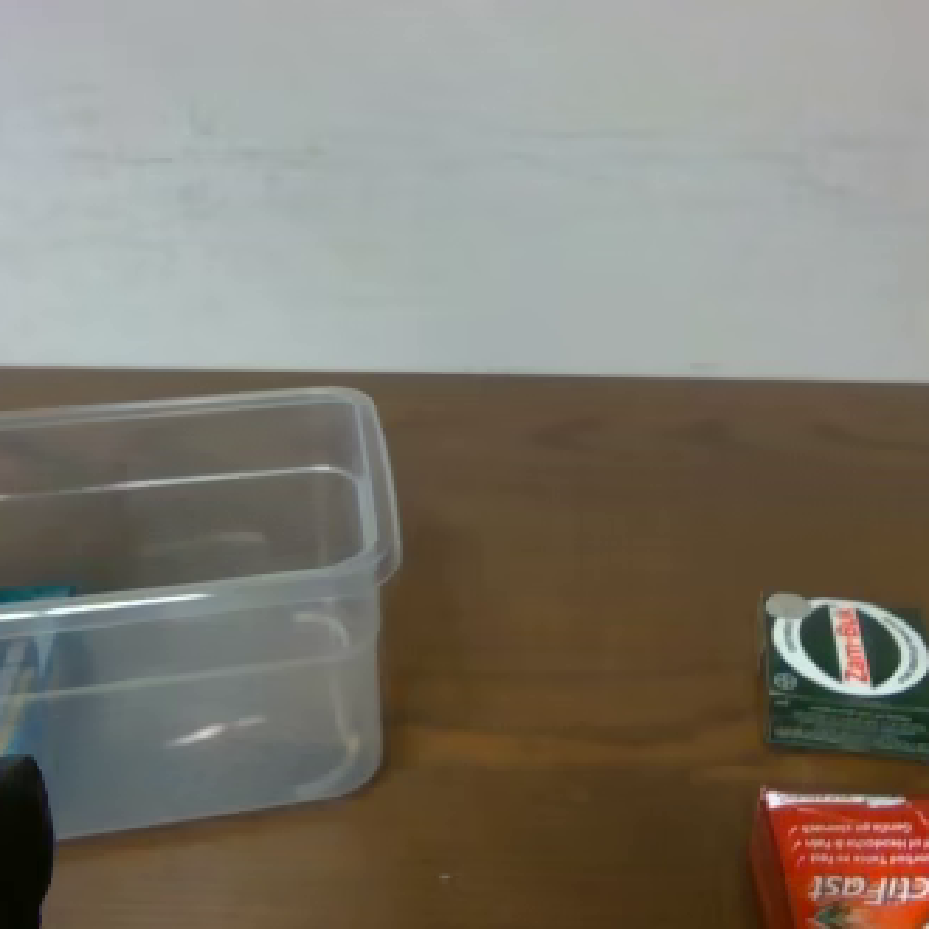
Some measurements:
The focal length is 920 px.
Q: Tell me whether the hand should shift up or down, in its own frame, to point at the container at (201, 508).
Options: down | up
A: down
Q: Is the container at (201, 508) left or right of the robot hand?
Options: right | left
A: left
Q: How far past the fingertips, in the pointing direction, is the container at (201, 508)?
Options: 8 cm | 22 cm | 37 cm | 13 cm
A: 22 cm
